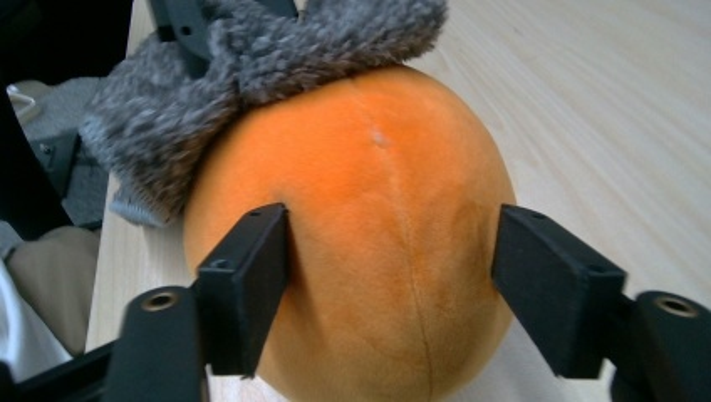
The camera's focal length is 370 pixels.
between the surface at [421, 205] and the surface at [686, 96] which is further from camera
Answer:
surface at [686, 96]
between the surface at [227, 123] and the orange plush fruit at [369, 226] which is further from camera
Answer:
surface at [227, 123]
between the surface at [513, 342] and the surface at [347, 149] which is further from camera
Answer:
surface at [513, 342]
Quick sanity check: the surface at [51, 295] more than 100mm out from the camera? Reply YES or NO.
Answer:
YES
